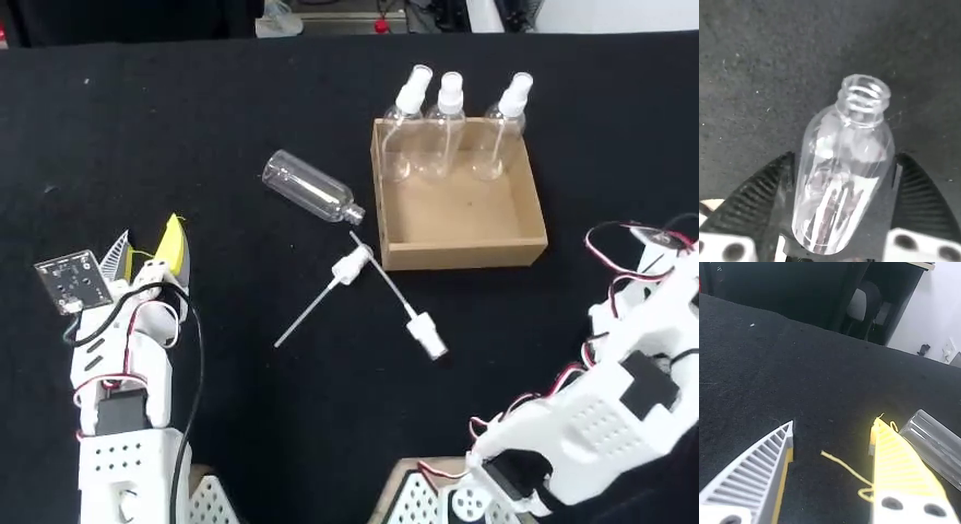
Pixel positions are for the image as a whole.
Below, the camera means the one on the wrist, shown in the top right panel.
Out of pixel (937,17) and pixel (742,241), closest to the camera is pixel (742,241).
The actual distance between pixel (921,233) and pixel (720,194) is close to 181 mm.
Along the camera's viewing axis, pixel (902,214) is 90 mm out.
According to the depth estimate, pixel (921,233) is 82 mm from the camera.
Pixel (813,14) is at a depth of 103 mm.
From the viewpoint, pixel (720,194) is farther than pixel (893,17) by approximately 112 mm.
